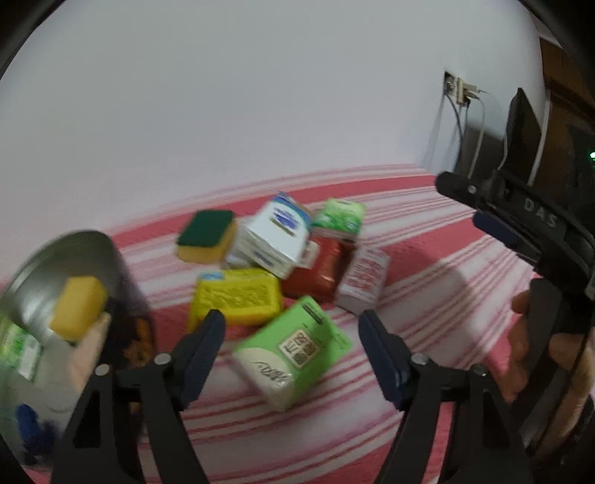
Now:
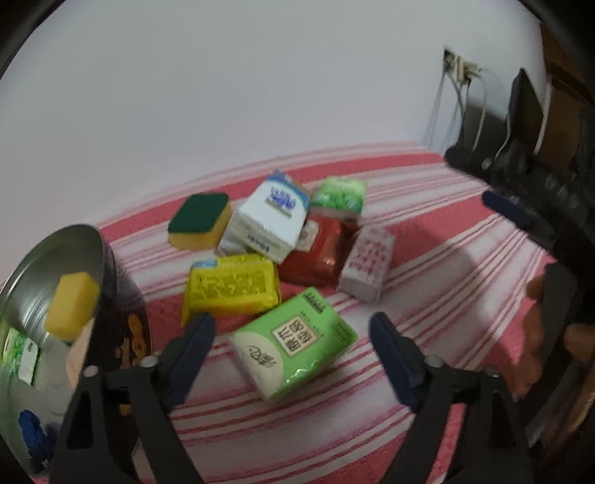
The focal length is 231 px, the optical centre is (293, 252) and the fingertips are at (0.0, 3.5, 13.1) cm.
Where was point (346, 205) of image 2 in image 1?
[345, 226]
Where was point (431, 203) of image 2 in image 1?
[425, 225]
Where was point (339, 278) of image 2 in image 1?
[337, 294]
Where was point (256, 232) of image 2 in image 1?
[261, 249]
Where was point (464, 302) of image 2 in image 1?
[455, 317]
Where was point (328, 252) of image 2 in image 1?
[327, 270]
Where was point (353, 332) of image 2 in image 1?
[350, 343]
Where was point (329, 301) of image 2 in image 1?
[327, 314]
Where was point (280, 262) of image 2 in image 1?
[283, 278]
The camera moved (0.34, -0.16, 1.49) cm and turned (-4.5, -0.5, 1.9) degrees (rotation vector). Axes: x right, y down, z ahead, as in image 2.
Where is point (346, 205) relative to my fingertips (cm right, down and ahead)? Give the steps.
In image 1: (345, 226)
Lens distortion: small
With the camera's turn undone = (345, 226) rotated by (4.5, 0.5, -1.9) degrees = (347, 206)
Shift in x = 347 - 346 = 1 px, too small to triangulate
Depth ≈ 22.9 cm
Right of the camera ≈ 5.4 cm
Down from the camera ≈ -4.8 cm
From the fingertips = (right, down, depth) - fingertips = (5.4, -4.8, 22.9) - (0.0, 3.5, 13.1) = (5.4, -8.3, 9.8) cm
Would closing now pinch that exact spot? no
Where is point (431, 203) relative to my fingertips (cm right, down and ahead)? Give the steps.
In image 1: (425, 225)
Lens distortion: too large to triangulate
Depth ≈ 28.1 cm
Right of the camera ≈ 19.6 cm
Down from the camera ≈ -7.0 cm
From the fingertips = (right, down, depth) - fingertips = (19.6, -7.0, 28.1) - (0.0, 3.5, 13.1) = (19.6, -10.5, 15.0) cm
Would closing now pinch that exact spot? no
